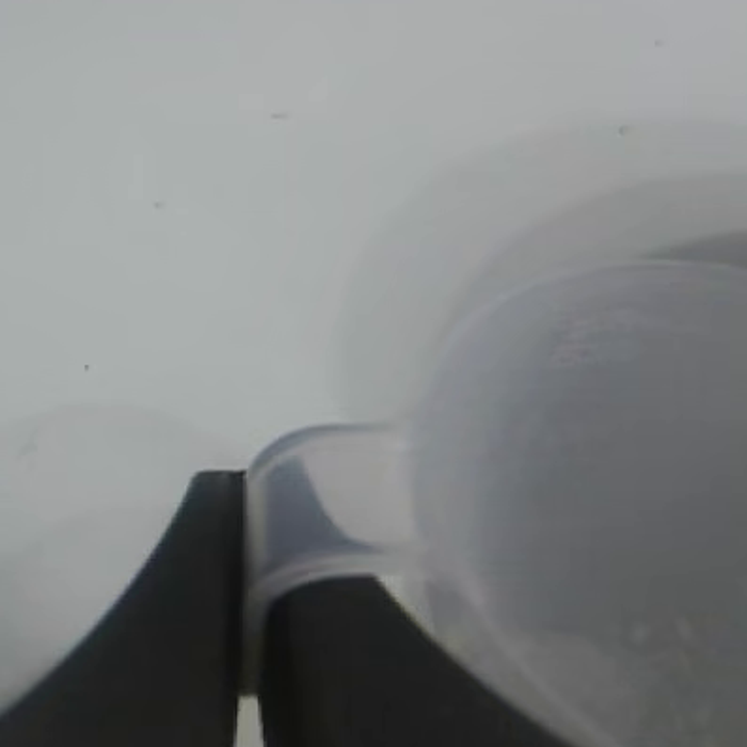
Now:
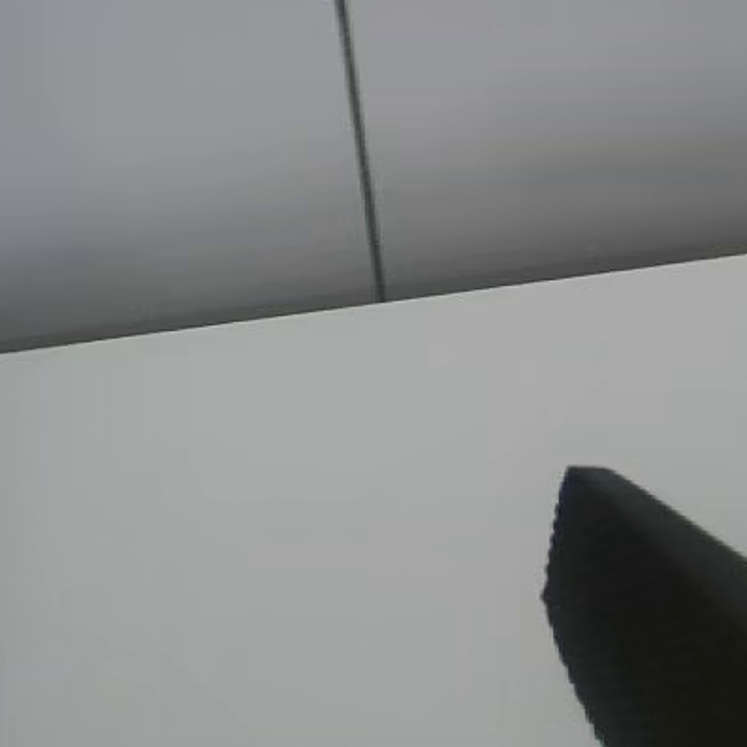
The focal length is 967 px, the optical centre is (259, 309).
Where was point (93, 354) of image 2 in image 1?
out of view
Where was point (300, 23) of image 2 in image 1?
out of view
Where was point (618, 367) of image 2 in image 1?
[112, 64]
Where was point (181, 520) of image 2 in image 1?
out of view
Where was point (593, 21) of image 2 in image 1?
out of view
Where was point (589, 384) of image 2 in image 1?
[74, 82]
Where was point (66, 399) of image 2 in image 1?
out of view
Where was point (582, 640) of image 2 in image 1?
on the gripper
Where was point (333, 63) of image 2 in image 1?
out of view
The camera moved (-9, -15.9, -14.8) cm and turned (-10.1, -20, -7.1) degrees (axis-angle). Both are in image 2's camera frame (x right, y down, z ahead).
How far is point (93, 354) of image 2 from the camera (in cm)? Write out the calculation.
Match in image 1: out of view, so can't triangulate
Depth by eye ≈ 51.9 cm
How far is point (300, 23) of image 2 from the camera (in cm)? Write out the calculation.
Match in image 1: out of view, so can't triangulate
Depth by eye ≈ 47.2 cm
